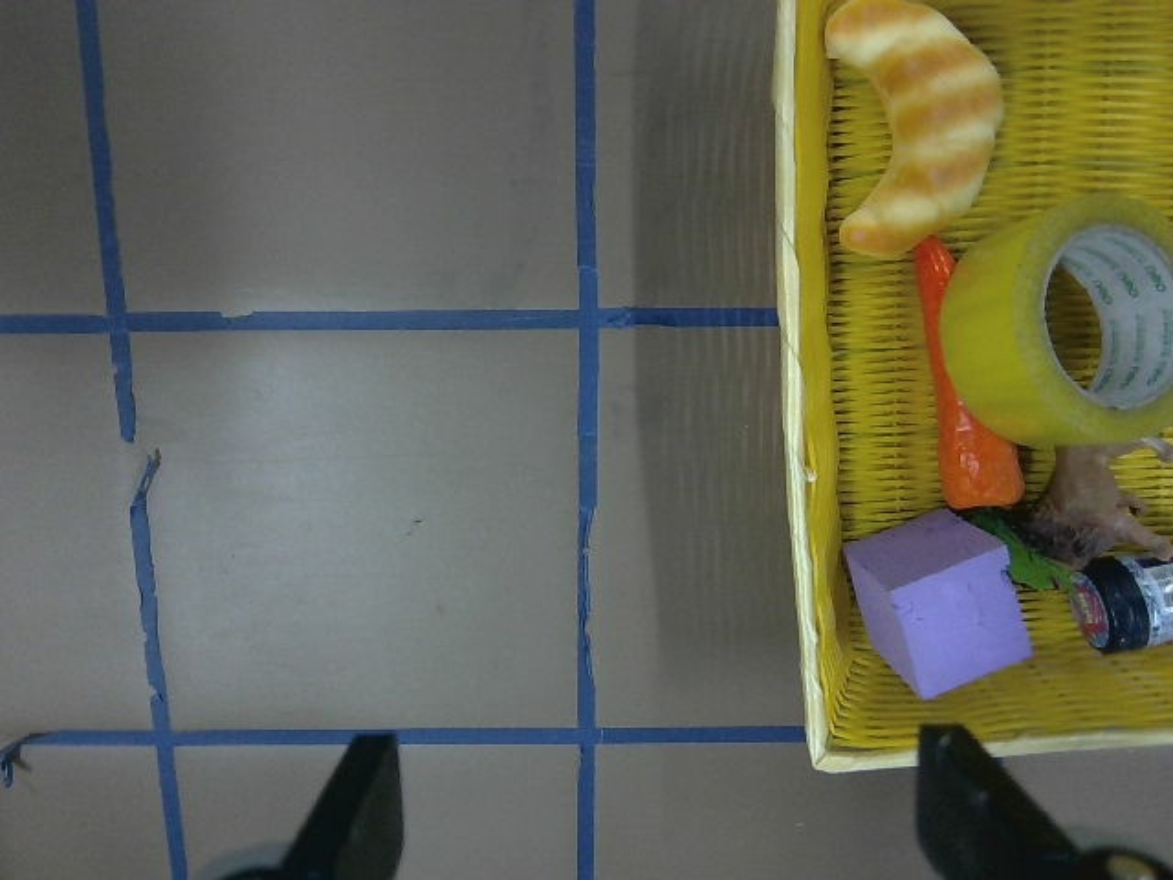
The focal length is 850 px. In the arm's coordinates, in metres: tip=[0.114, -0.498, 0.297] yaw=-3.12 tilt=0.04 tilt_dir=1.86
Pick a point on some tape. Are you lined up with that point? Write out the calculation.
Tape: pixel (1109, 239)
Spot straight below the gripper: (611, 474)
Offset right in the picture ≈ 0.223 m
Offset up in the picture ≈ 0.111 m
Picture right, in the arm's axes = (cos(yaw), sin(yaw)) = (cos(-3.12), sin(-3.12)) = (-1.000, -0.022)
Picture up, in the arm's axes = (-sin(yaw), cos(yaw)) = (0.022, -1.000)
Move = offset right × picture right + offset up × picture up = 0.223 × (-1.000, -0.022) + 0.111 × (0.022, -1.000) = (-0.221, -0.116) m
New position = tip + move = (0.114, -0.498) + (-0.221, -0.116) = (-0.107, -0.614) m
Distance to move = √((-0.221)² + (-0.116)²) = 0.250 m
Lined up (within 0.02 m)? 0.250 ≥ 0.02, so no
